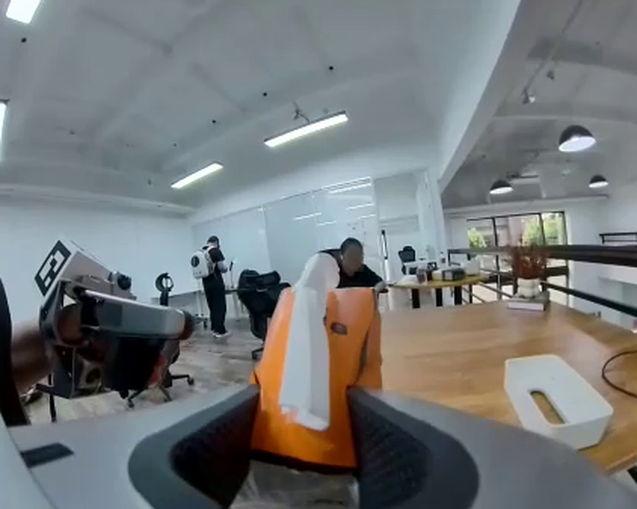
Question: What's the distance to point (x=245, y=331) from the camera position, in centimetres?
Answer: 376cm from the camera.

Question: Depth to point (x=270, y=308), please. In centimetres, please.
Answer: Looks like 224cm.

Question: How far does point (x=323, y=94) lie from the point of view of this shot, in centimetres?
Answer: It's about 328cm away.

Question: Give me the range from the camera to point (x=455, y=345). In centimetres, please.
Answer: Around 64cm.

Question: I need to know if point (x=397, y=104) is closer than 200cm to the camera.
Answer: No

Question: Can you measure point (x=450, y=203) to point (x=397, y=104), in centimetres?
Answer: It's about 353cm.

